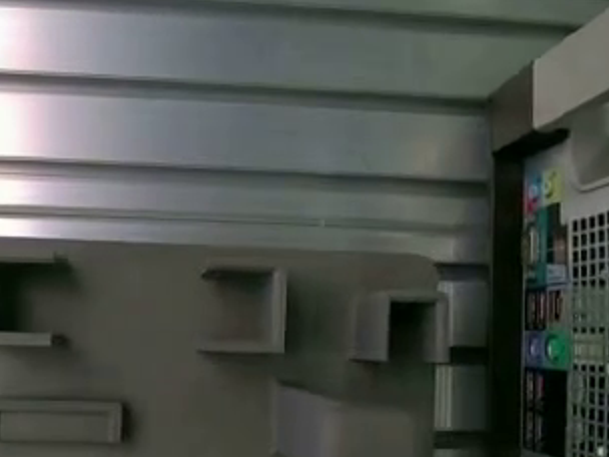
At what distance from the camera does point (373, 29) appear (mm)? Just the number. 397
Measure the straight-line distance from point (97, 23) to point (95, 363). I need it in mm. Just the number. 157
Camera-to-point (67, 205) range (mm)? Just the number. 358
